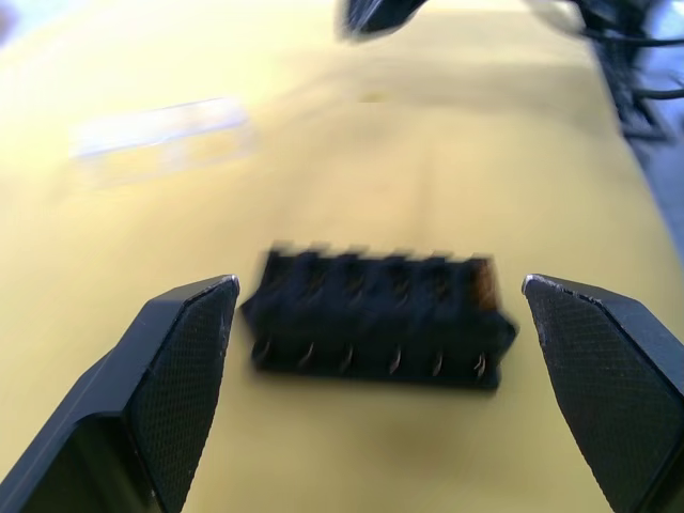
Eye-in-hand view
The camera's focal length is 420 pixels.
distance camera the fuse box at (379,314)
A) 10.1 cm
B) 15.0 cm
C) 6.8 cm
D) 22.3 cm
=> B
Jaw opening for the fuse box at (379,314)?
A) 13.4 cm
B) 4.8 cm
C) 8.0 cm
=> B
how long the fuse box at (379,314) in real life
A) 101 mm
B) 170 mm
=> A
